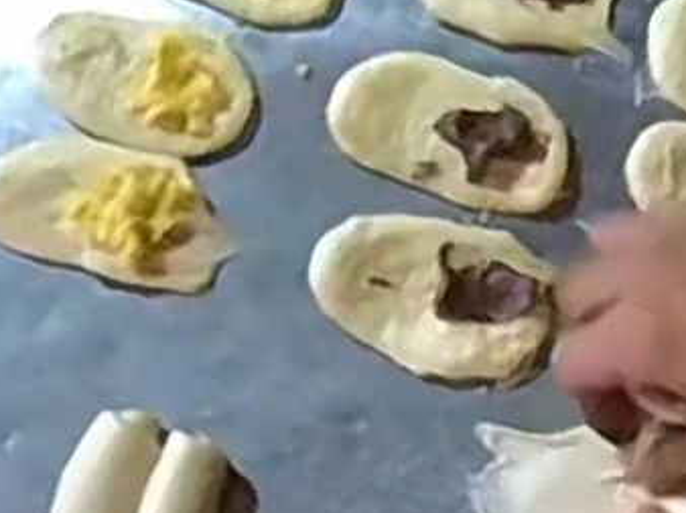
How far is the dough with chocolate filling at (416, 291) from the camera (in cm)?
54.4
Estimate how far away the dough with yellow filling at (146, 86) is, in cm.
57.2
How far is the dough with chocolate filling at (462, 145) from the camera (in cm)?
56.0
